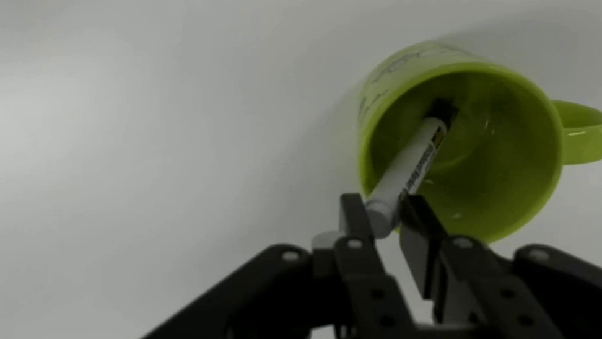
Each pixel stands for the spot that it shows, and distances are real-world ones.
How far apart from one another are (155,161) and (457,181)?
0.202 metres

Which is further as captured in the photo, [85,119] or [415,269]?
[85,119]

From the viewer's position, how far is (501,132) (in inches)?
9.52

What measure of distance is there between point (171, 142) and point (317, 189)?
106 mm

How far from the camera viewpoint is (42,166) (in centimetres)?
32.9

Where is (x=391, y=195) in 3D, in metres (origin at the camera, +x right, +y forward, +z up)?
(0.034, 0.168, -0.010)

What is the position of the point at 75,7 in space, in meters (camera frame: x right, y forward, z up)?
(-0.142, 0.288, 0.102)

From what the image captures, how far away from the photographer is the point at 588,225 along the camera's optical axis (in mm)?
311

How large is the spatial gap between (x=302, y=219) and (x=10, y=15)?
0.232 meters

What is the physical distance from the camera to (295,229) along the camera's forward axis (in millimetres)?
331

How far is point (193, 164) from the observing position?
319 mm

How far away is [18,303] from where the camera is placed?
376 mm

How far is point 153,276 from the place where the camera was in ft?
1.167

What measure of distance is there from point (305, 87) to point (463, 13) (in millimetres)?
104

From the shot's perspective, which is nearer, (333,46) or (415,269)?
(415,269)

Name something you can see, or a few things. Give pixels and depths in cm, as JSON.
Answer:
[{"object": "slim white cylindrical marker", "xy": [412, 163], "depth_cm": 19.2}]

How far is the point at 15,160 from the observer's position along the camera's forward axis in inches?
12.95

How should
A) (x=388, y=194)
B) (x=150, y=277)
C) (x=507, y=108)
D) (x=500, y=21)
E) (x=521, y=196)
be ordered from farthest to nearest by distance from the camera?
1. (x=150, y=277)
2. (x=500, y=21)
3. (x=507, y=108)
4. (x=521, y=196)
5. (x=388, y=194)
